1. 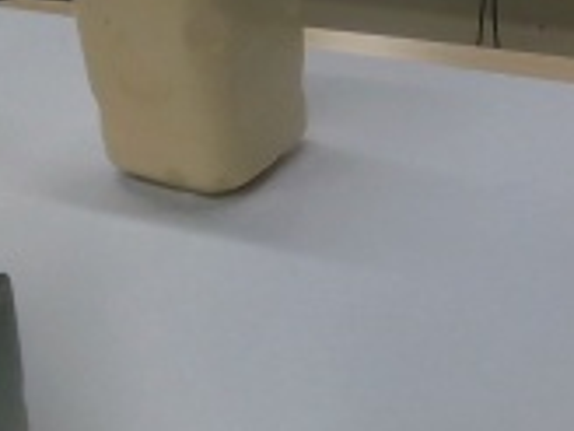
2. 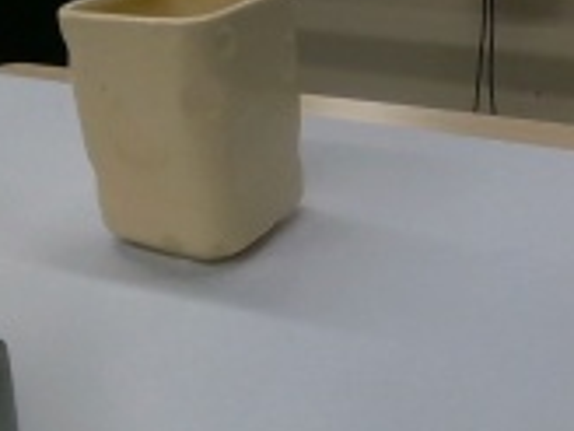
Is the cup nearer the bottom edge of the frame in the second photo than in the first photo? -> yes
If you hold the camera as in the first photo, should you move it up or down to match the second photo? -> up
